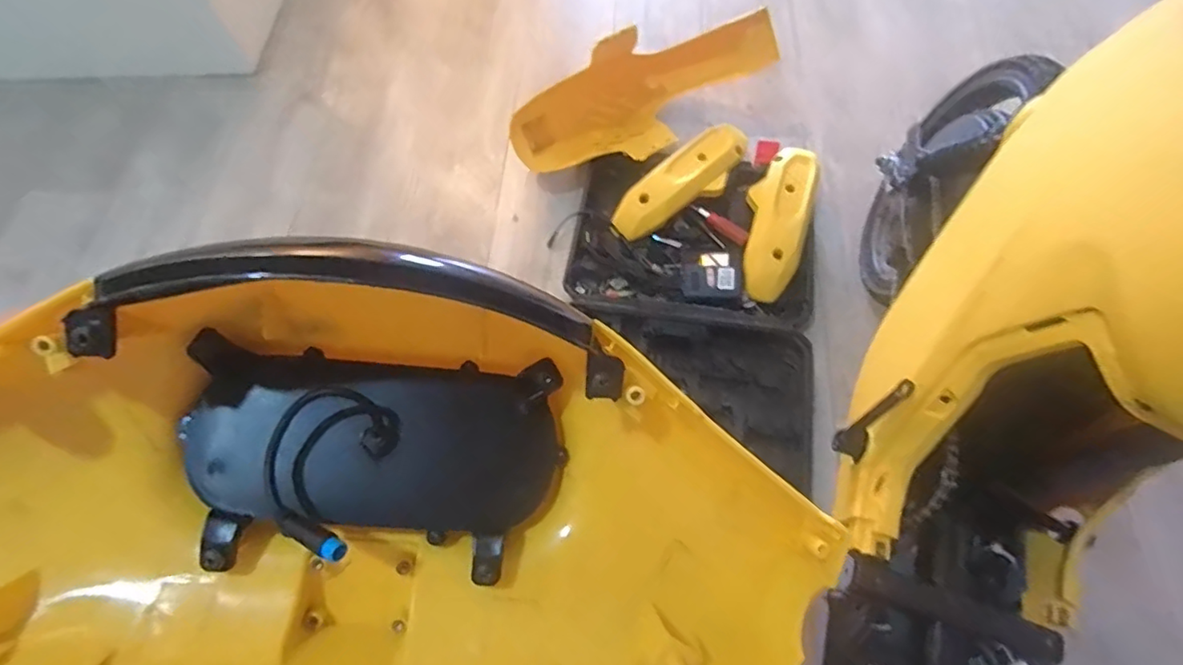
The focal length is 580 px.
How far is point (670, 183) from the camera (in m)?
1.033
